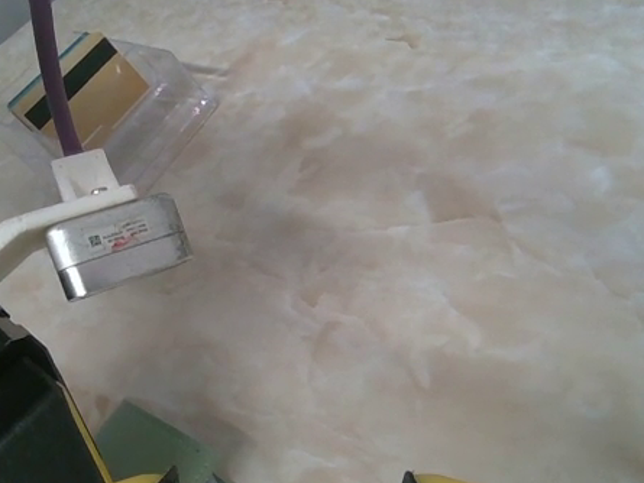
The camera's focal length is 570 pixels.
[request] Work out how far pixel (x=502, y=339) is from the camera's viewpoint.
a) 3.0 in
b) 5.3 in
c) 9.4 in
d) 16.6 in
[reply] c)
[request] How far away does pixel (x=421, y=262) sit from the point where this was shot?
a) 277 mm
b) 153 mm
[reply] a)
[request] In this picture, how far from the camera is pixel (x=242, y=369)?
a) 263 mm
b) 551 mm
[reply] a)
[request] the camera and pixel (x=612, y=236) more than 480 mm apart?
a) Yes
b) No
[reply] b)
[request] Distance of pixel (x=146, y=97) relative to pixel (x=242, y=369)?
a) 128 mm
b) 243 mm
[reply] b)
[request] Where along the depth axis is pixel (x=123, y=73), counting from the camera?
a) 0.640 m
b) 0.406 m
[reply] b)
